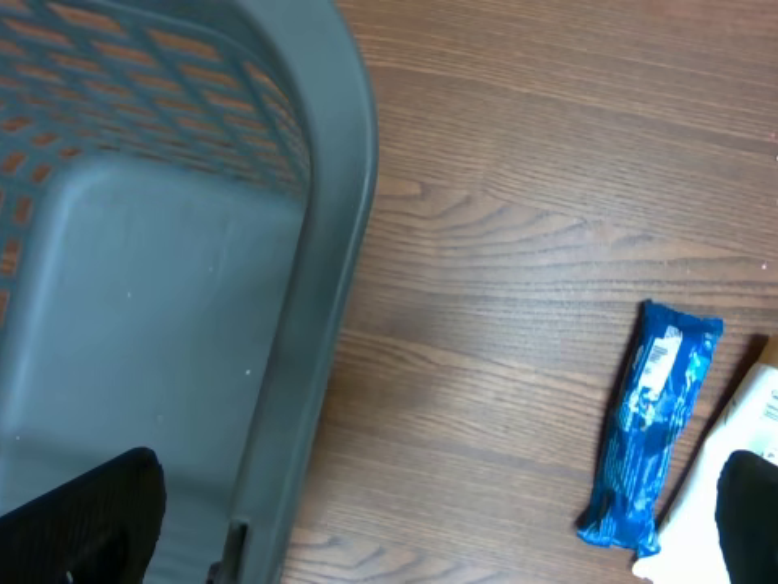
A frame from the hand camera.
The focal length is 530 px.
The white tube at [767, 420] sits 37.1cm from the gripper's fingertips.
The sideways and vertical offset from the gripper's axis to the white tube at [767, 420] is 23.9cm right and 17.4cm down.
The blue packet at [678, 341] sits 34.0cm from the gripper's fingertips.
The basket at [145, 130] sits 32.5cm from the gripper's fingertips.
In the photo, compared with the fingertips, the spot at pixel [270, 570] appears lower.
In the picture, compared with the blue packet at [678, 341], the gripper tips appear lower.
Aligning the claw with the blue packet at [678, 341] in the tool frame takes 17.9cm right and 12.8cm down.
